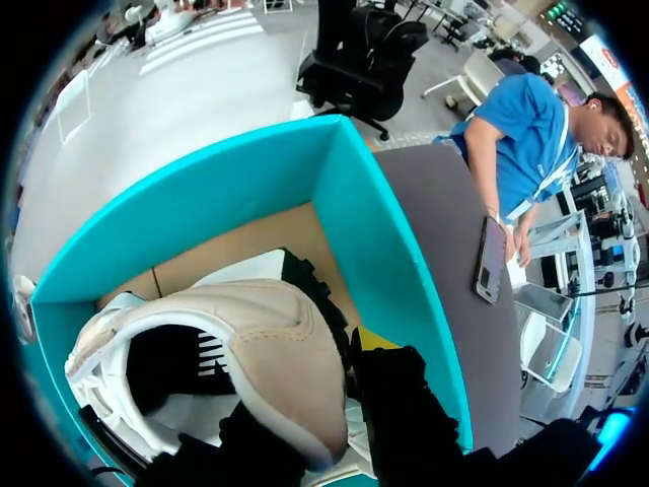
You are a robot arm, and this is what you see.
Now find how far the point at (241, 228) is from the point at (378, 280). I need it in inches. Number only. 6.1
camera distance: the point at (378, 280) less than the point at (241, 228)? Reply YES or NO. YES
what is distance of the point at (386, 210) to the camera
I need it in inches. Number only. 4.5
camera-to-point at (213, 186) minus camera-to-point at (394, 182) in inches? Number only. -6.8
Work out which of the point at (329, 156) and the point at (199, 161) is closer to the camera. point at (199, 161)
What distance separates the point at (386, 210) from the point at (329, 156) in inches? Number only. 2.7
